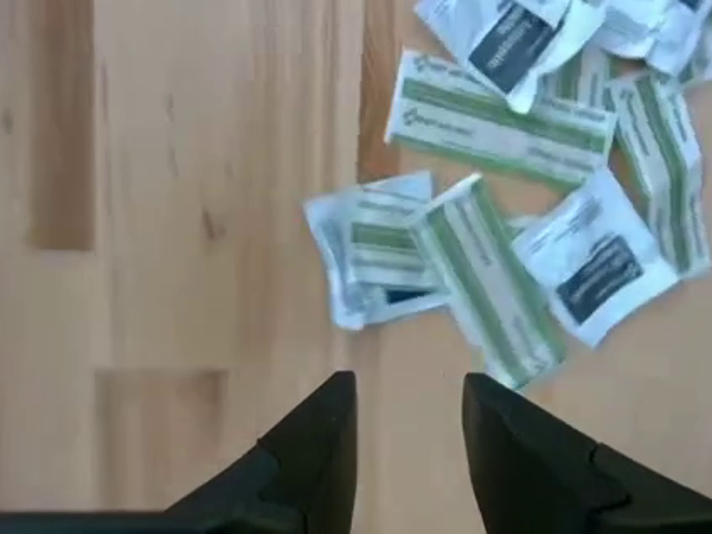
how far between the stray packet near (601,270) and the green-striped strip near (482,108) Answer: 8.0 centimeters
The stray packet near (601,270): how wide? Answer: 5.0 centimeters
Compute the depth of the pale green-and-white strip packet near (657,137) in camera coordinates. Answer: 21.6 centimeters
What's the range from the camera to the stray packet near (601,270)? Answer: 21.8 centimeters
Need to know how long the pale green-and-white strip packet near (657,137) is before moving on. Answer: 8.7 centimeters
